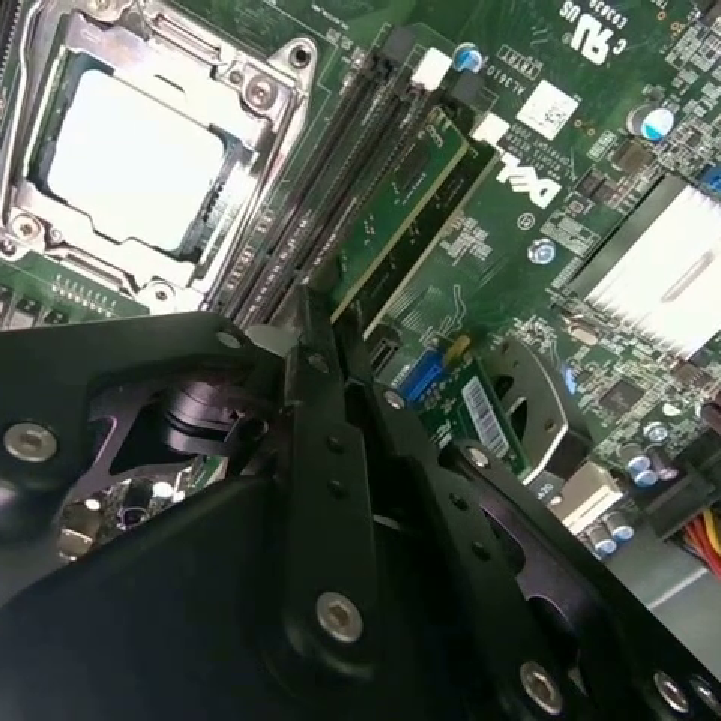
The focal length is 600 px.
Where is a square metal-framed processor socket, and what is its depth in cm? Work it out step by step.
Location: (150, 135)
Opposite edges: (9, 122), (272, 185)
Apparent size = √((272 − 9)² + (185 − 122)²) = 270 px
Physical size ≈ 7.7 cm
Distance from the camera = focal length × physical size / apparent size = 600 × 7.7 / 270 = 17.1 cm
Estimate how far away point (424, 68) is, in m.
0.143
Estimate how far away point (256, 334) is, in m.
0.141
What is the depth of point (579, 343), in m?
0.201
